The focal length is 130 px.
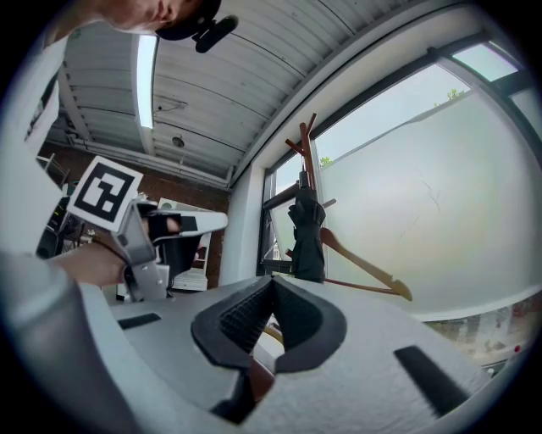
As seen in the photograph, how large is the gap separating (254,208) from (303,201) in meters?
1.46

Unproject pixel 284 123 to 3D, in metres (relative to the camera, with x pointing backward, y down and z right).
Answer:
(-1.297, -1.049, 0.142)

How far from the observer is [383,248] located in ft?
2.02

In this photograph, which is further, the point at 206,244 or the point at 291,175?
the point at 206,244

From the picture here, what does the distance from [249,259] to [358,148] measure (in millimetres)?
1611

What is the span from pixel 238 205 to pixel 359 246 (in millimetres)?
1690

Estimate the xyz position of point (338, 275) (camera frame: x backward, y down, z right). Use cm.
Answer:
(-82.5, 45.0, 48.8)

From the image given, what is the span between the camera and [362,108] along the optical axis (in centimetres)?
81.9

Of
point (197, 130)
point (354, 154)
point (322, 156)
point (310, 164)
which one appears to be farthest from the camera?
point (197, 130)

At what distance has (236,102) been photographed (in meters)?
1.22

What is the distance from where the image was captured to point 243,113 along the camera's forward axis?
1360mm

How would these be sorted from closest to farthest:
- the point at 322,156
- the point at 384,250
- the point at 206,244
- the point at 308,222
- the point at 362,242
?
the point at 308,222
the point at 384,250
the point at 362,242
the point at 322,156
the point at 206,244

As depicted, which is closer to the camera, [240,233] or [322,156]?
[322,156]

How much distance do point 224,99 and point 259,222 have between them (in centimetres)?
163.1

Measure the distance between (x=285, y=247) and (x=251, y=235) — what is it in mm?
458

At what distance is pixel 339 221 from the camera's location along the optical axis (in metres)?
0.92

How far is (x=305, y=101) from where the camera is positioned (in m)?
1.01

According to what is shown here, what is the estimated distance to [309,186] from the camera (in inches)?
14.41

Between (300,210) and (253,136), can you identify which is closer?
(300,210)

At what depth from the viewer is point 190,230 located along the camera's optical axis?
121 mm

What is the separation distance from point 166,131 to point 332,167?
244.9 cm

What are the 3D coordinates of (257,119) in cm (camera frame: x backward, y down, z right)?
(-145.8, -123.7, -18.4)

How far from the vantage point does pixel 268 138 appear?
1.55 m
